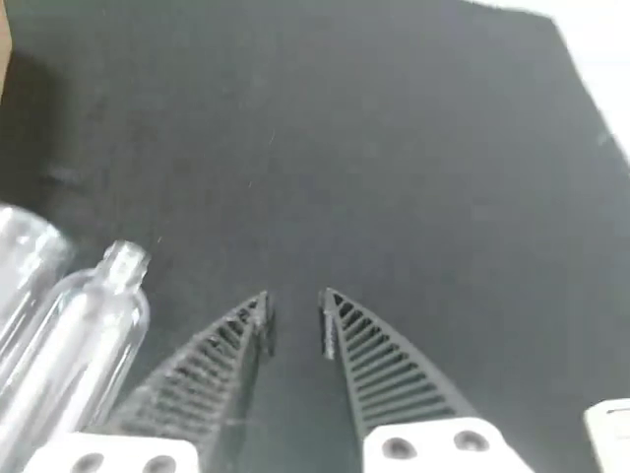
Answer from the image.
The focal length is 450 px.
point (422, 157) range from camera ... 33.2 cm
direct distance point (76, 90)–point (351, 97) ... 18.6 cm
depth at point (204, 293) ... 23.2 cm
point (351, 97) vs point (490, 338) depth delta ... 6.2 cm
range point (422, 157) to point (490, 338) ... 13.6 cm
